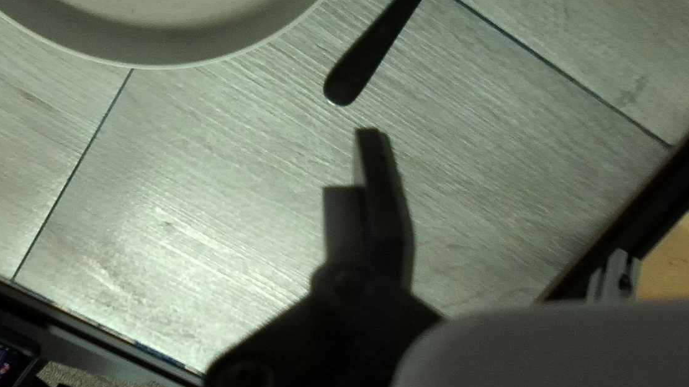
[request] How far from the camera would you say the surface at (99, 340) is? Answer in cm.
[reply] The depth is 46.8 cm.
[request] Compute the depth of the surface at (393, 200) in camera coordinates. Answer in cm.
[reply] Looks like 12.4 cm.
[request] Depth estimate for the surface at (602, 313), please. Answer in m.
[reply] Depth: 0.085 m.
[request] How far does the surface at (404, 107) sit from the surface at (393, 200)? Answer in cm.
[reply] That's roughly 28.9 cm.
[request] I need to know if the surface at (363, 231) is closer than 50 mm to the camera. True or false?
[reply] False
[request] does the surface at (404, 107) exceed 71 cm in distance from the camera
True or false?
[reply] False
